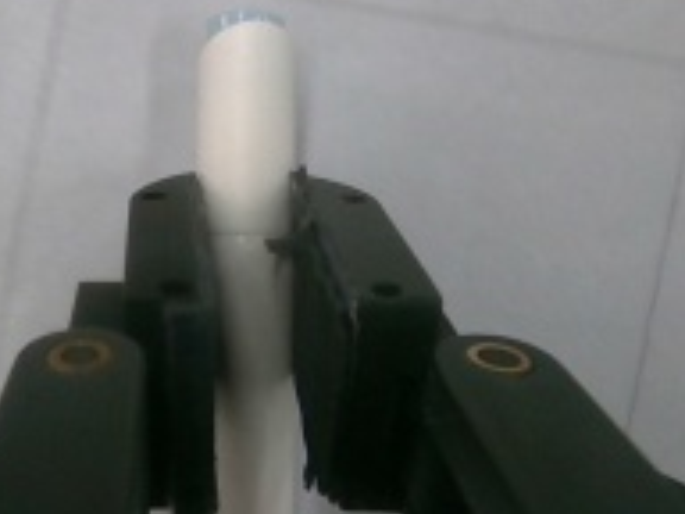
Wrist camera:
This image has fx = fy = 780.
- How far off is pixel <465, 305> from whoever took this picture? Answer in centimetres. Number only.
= 11.8
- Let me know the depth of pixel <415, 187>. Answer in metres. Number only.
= 0.118
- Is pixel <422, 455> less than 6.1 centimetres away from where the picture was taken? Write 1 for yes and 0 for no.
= 0
